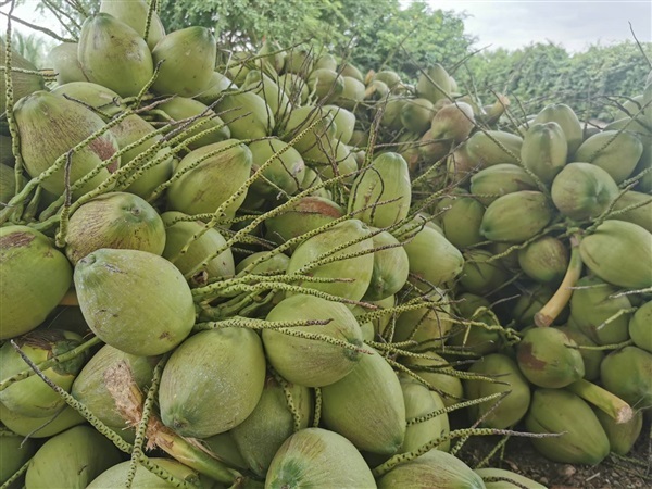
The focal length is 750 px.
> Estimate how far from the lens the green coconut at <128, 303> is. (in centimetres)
Measured from the camera, the green coconut at <128, 303> is 124.9 centimetres away.
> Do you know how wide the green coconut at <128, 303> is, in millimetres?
The width of the green coconut at <128, 303> is 172 millimetres.
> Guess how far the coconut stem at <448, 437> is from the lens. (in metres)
The z-distance from the camera to the coconut stem at <448, 437> is 1.340 metres.
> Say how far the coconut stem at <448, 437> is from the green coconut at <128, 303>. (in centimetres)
The Euclidean distance from the coconut stem at <448, 437> to the green coconut at <128, 303> measures 60.5 centimetres.
